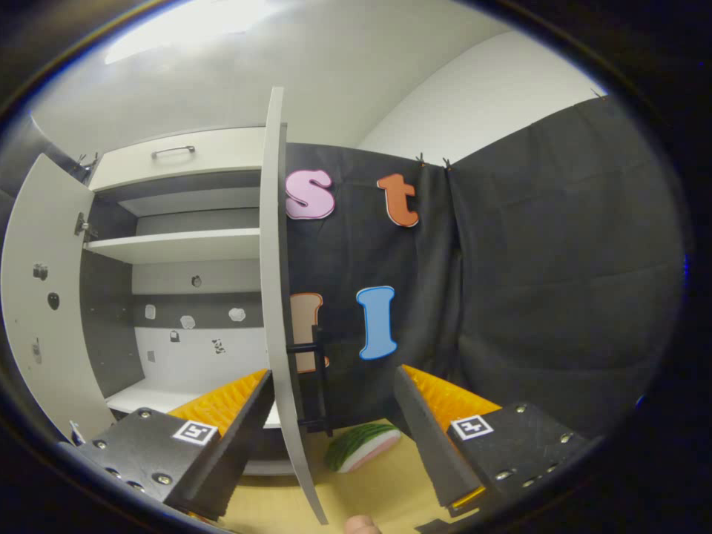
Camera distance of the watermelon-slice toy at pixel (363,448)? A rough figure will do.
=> approximately 0.58 m
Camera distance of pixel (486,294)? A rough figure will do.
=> approximately 0.82 m
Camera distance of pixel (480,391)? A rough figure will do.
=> approximately 0.75 m
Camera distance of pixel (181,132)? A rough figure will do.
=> approximately 0.37 m
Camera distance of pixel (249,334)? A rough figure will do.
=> approximately 0.65 m
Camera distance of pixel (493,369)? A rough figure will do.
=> approximately 0.73 m
